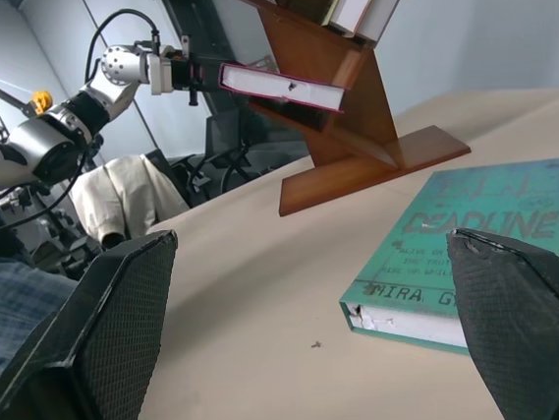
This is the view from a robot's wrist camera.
depth of point (114, 195) (centimeters) = 146.7
front-most of point (236, 270), point (540, 252) = point (540, 252)
nearest pick (point (426, 325), point (267, 296)) = point (426, 325)
excess range of point (441, 176) relative to point (145, 366) (centimeters) = 37.4
range point (114, 195) to point (267, 296) (centimeters) = 122.6
